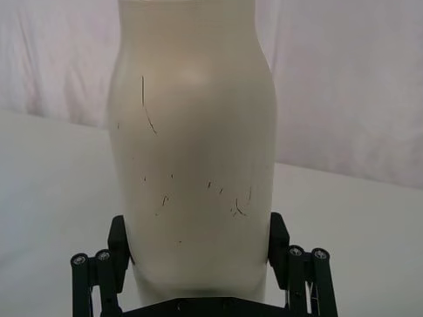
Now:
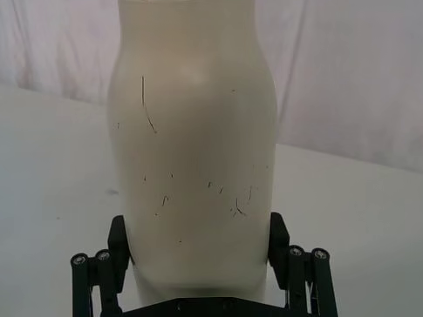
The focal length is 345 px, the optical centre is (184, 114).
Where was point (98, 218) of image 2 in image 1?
hidden
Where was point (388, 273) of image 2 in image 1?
[341, 257]
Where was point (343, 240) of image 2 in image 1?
[309, 235]
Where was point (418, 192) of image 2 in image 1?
[371, 195]
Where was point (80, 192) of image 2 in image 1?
[99, 207]
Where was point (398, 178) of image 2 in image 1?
[356, 184]
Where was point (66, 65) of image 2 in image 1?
[73, 93]
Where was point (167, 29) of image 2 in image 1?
moved
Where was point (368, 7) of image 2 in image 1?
[327, 46]
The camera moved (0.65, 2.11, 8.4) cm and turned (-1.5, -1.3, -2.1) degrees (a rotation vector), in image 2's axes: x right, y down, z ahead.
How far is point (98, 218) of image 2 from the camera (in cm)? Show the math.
Same point in image 1: hidden, so can't triangulate
Estimated depth ≈ 32.2 cm
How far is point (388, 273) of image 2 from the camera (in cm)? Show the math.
Same point in image 1: (341, 257)
Lens distortion: small
Without the rotation = (341, 257) rotated by (1.5, 1.3, 2.1) degrees = (344, 254)
Disparity in x = 344 - 388 = -44 px
Pixels from centre = 344 - 184 = 160 px
Depth = (focal length · move right - pixels from centre · move ahead) / disparity = (345 · 0.65 - 160 · 8.4) / (-44) = (224.25 - 1344) / (-44) = -1119.75 / (-44) = 25.4 cm
